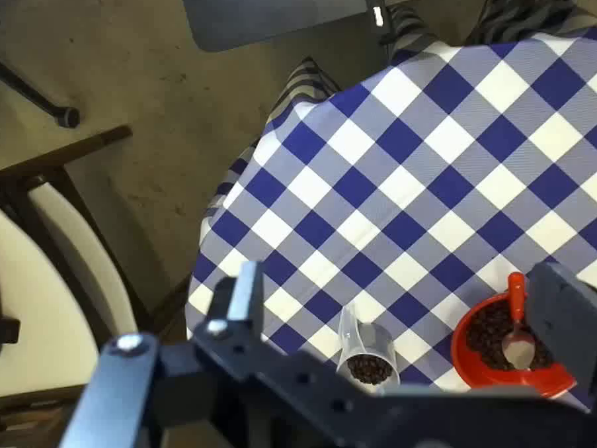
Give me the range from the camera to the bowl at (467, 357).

approximately 646 millimetres

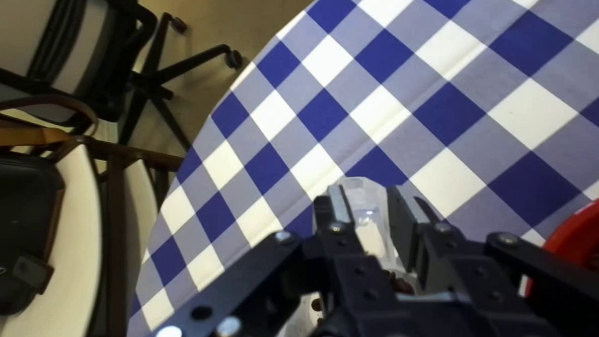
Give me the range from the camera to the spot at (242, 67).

approximately 1376 millimetres

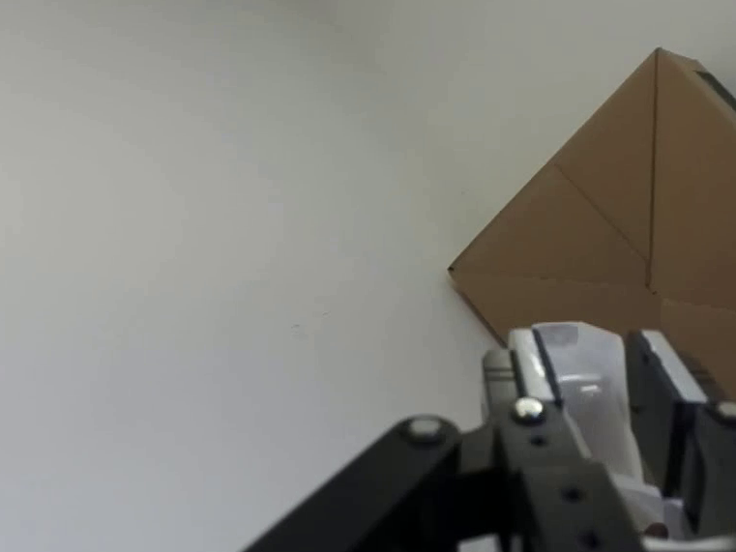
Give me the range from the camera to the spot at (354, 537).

approximately 93 millimetres

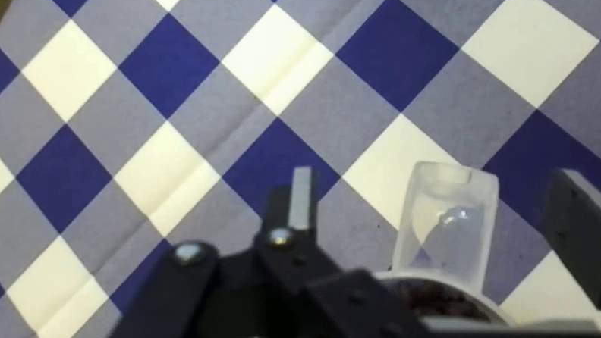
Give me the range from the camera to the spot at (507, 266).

approximately 238 millimetres

